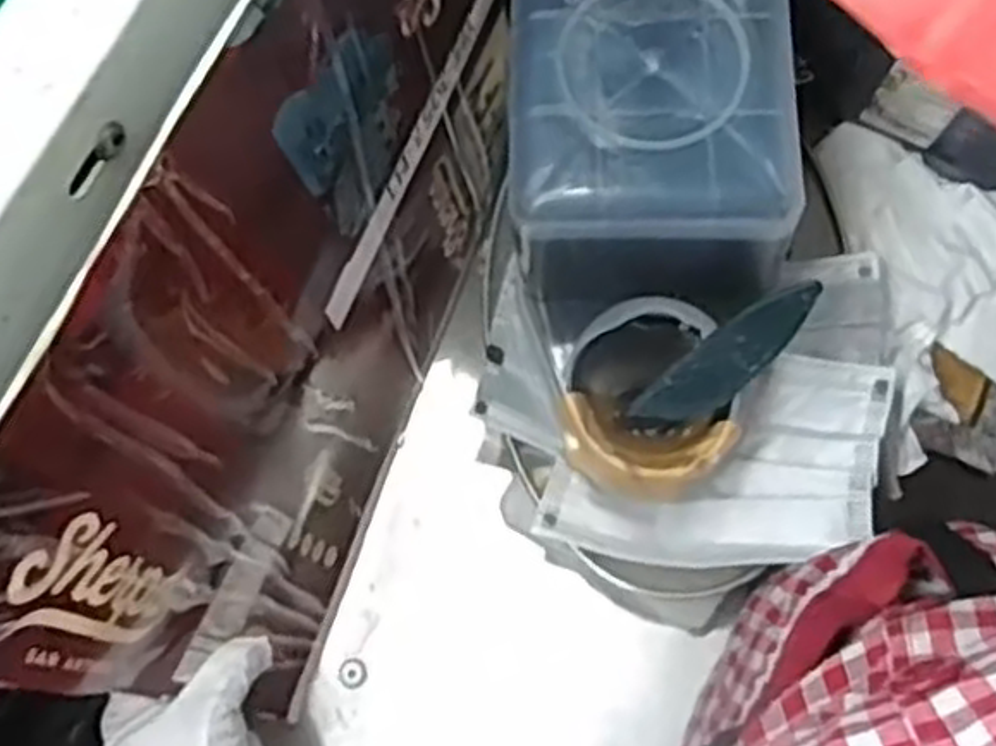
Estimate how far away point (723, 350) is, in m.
0.534
